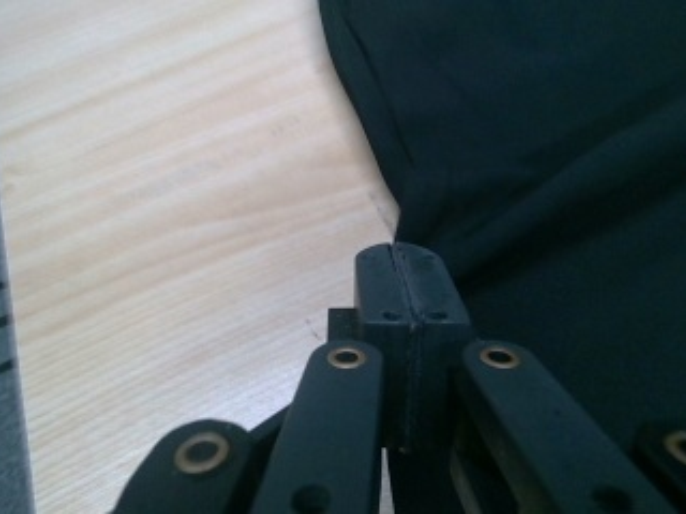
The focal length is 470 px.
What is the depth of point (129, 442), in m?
0.156
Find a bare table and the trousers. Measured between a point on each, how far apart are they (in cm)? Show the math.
Bare table: pixel (168, 193), depth ≈ 20.3 cm
Trousers: pixel (620, 161), depth ≈ 17.2 cm
Difference across the image ≈ 18.0 cm
Depth difference = 20.3 − 17.2 = 3.1 cm
Total distance = √(difference across the image² + depth difference²) = √(18.0² + 3.1²) = 18.3 cm
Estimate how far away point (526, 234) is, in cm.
16.4
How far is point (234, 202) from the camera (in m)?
0.196
